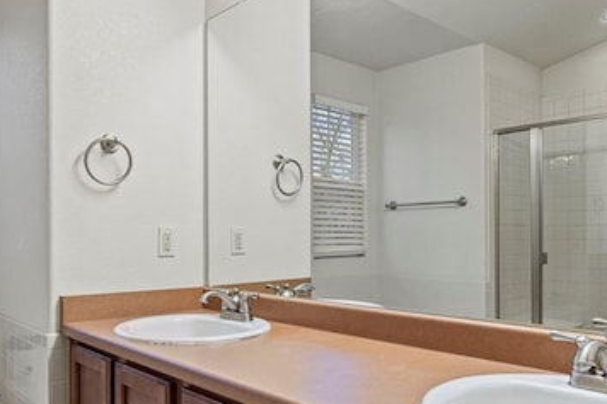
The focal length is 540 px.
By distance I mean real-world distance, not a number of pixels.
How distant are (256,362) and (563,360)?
70 cm

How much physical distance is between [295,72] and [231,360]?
114 cm

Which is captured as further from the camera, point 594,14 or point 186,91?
point 186,91

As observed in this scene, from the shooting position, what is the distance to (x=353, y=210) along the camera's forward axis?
181cm

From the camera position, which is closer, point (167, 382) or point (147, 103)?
point (167, 382)

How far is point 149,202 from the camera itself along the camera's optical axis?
2.14 metres

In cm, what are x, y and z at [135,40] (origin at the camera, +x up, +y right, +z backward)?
(63, -66, -215)

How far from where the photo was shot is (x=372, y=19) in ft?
5.91

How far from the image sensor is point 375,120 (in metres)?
1.73

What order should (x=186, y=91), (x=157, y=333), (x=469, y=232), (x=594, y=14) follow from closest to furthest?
1. (x=594, y=14)
2. (x=469, y=232)
3. (x=157, y=333)
4. (x=186, y=91)

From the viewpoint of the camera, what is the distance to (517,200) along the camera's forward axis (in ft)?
4.48

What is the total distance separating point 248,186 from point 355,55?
0.71m

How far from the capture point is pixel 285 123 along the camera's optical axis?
82.7 inches

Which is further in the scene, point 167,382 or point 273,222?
point 273,222

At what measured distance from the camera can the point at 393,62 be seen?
1683 millimetres

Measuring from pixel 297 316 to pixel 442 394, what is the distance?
39.0 inches

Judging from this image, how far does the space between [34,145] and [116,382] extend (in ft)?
3.15

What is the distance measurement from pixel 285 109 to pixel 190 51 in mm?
544

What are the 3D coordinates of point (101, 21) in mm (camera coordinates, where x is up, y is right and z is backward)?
(671, -756, -2058)

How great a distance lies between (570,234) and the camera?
1.25 meters

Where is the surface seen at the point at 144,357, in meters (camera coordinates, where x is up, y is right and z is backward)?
(-0.42, -0.43, -1.43)

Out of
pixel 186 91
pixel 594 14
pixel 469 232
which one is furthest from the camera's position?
pixel 186 91

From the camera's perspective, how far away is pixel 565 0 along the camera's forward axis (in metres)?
1.32
